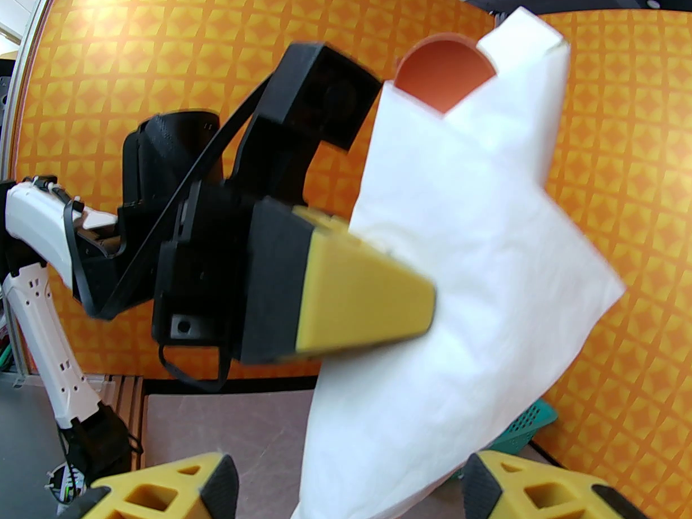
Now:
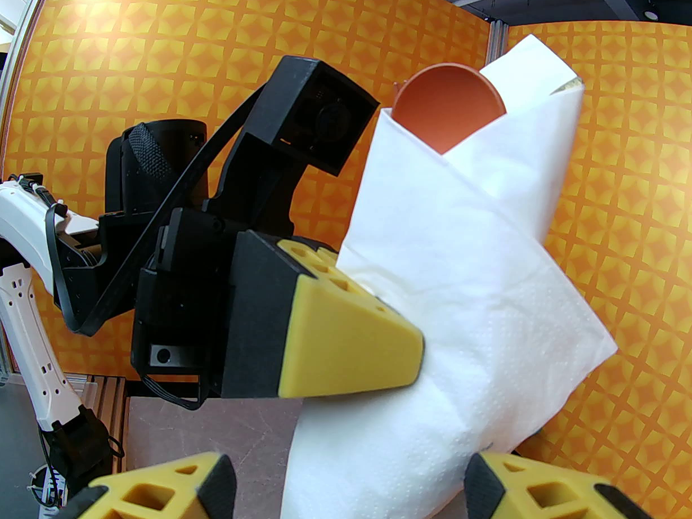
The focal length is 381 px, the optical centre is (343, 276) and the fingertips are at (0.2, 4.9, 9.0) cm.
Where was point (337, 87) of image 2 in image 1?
[343, 69]
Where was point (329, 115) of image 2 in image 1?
[336, 93]
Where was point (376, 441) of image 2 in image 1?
[393, 391]
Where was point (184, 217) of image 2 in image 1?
[203, 191]
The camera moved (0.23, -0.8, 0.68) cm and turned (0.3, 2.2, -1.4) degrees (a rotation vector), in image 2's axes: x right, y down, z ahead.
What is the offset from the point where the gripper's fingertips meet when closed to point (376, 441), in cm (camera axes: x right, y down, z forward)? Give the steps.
In image 1: (393, 391)
Lens distortion: too large to triangulate
Depth by eye ≈ 9.6 cm
Right of the camera ≈ 0.9 cm
Down from the camera ≈ 4.5 cm
Offset = (right, down, depth) - fingertips = (0.9, 4.5, 9.6) - (0.2, 4.9, 9.0) = (0.7, -0.4, 0.6) cm
Between the fingers? maybe
